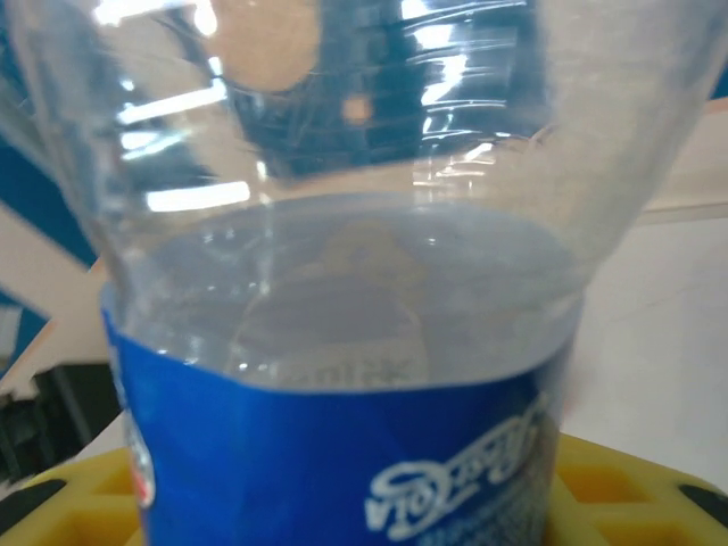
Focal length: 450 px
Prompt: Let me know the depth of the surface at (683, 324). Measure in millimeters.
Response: 431 millimeters

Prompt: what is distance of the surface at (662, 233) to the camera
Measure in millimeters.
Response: 504 millimeters

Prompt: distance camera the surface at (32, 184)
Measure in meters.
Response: 0.760 meters

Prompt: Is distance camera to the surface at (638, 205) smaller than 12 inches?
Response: no

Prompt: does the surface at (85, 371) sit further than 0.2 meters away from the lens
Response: yes

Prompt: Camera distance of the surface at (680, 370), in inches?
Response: 16.0 inches

